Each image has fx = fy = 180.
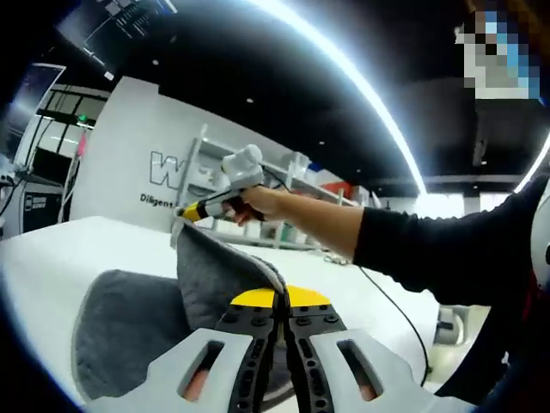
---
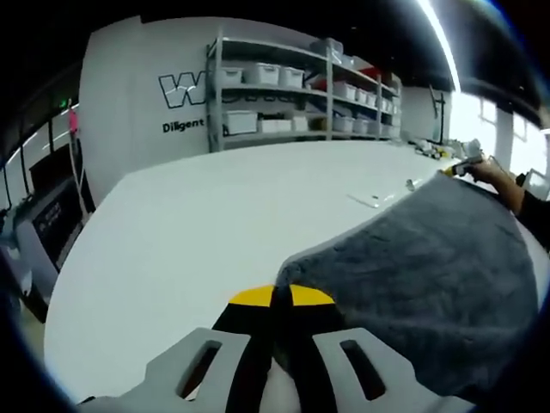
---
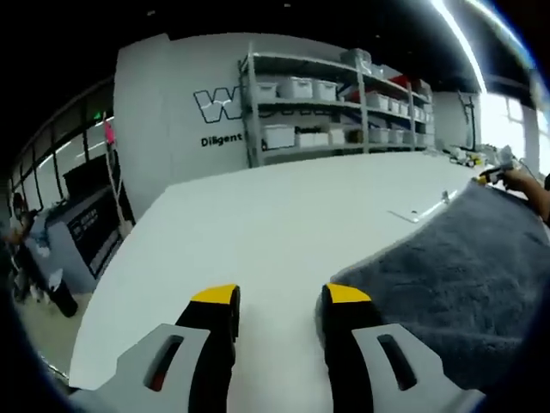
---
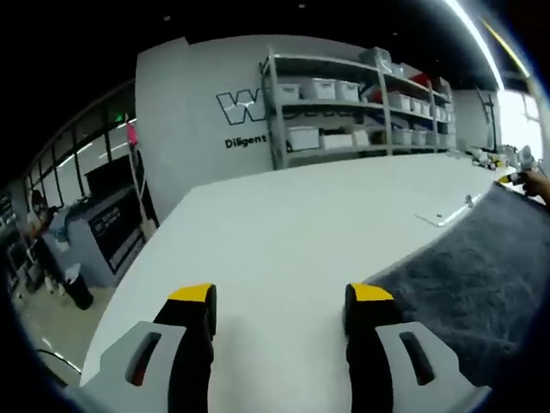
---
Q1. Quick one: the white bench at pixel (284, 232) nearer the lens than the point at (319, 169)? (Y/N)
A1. Y

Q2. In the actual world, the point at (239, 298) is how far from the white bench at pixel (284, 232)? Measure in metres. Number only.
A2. 0.12

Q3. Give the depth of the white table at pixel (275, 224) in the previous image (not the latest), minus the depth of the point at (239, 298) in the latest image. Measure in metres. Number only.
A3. 0.11

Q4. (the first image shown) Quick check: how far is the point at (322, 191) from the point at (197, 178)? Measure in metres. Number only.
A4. 2.31

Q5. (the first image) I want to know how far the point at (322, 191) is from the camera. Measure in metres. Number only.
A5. 3.48

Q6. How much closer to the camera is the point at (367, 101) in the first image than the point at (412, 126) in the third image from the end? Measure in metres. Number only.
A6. 1.96

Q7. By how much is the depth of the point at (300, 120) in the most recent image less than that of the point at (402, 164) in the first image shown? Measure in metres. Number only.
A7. 1.20

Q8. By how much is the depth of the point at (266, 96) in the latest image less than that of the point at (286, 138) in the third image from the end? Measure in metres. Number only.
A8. 0.65

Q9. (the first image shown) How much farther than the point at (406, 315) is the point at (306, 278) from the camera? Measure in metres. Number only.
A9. 0.33

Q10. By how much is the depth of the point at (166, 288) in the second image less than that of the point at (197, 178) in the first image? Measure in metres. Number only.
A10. 2.07

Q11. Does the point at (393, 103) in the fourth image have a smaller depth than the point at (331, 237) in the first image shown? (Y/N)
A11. N

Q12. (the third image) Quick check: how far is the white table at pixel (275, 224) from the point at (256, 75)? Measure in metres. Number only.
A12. 2.47

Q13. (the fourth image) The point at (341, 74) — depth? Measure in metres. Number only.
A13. 2.01

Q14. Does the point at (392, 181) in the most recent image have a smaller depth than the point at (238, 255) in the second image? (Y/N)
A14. N

